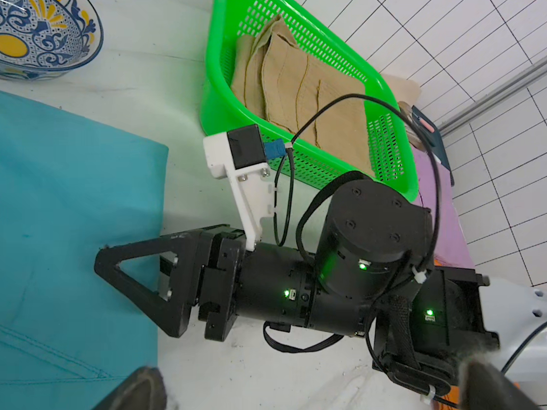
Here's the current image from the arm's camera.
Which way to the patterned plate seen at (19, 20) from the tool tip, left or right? left
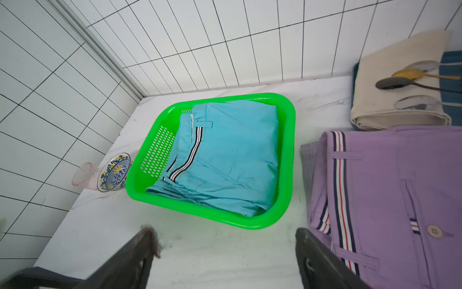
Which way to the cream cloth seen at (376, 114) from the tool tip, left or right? right
